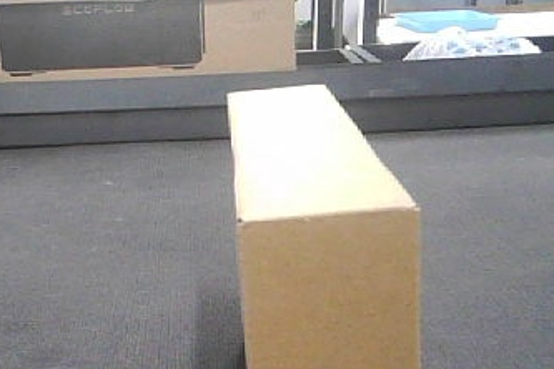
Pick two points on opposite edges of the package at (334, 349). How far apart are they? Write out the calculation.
True size ≈ 5.2 cm
Endpoints: (246, 355), (417, 344)
Size in pixels = sqrt((417 - 246)^2 + (355 - 344)^2) = 171 px
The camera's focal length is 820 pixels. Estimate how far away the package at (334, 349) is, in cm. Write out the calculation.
Distance from the camera = focal length * true size / size in pixels = 820 * 5.2 / 171 = 24.9 cm
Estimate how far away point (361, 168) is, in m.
0.281
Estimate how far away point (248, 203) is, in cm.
25.6
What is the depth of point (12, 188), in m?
0.835
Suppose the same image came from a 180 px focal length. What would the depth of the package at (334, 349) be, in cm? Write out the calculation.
Distance from the camera = focal length * true size / size in pixels = 180 * 5.2 / 171 = 5.5 cm
